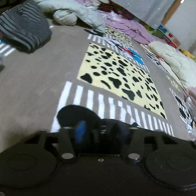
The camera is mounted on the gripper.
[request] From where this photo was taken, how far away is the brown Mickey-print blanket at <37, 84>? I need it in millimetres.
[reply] 180 mm.
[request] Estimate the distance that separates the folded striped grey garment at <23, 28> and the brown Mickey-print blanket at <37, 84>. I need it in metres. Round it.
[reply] 0.18 m.
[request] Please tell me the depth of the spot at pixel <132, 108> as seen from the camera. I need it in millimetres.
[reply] 258 mm.
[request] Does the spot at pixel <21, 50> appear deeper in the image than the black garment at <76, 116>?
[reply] Yes.
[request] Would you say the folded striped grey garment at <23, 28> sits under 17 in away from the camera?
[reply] Yes.
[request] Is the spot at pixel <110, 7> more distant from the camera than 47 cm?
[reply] Yes.
